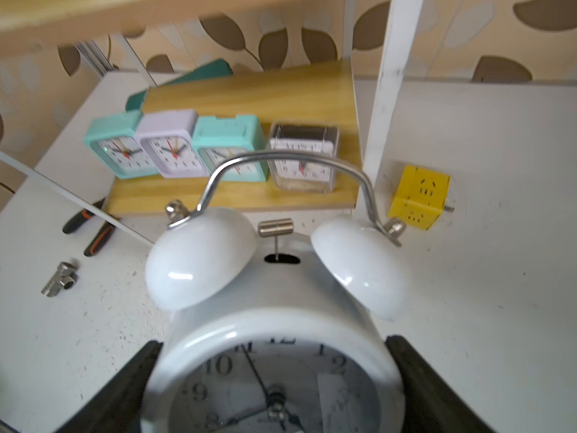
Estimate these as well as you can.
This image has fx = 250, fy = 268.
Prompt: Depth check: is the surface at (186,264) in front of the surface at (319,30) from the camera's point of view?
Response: Yes

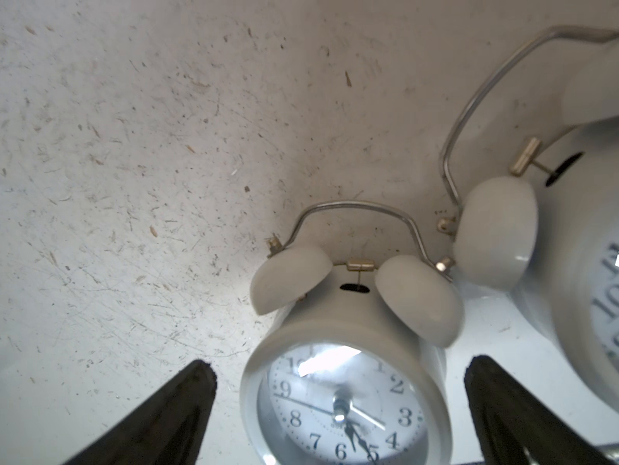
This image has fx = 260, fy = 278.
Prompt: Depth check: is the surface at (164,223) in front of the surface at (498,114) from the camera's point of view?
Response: No

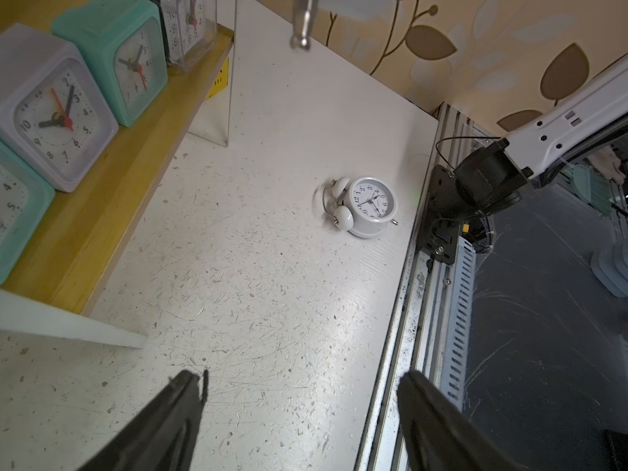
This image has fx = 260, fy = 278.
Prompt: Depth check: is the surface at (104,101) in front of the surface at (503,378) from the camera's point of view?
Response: Yes

